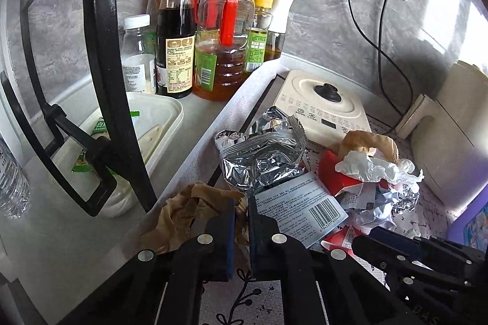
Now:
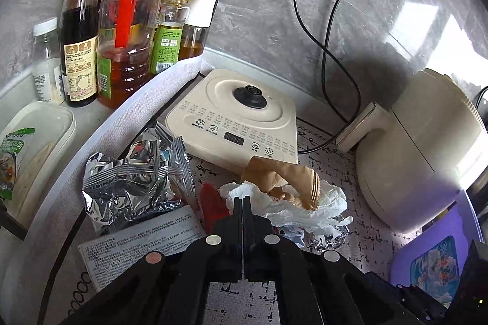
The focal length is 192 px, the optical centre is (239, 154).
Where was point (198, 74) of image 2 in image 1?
[277, 75]
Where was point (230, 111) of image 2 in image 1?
[318, 103]
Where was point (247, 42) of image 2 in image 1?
[315, 47]
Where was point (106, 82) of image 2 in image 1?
[209, 75]
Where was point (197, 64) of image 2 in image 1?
[276, 65]
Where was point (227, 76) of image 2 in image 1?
[303, 76]
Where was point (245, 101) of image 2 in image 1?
[325, 96]
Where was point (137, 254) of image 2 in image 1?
[281, 210]
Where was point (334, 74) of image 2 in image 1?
[388, 72]
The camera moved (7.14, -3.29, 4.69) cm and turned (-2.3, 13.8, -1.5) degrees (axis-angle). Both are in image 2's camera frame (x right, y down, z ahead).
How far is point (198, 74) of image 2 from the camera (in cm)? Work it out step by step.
Match in image 1: (277, 75)
Lens distortion: too large to triangulate
Depth ≈ 35.2 cm
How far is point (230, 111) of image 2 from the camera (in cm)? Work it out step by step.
Match in image 1: (318, 103)
Lens distortion: too large to triangulate
Depth ≈ 26.1 cm
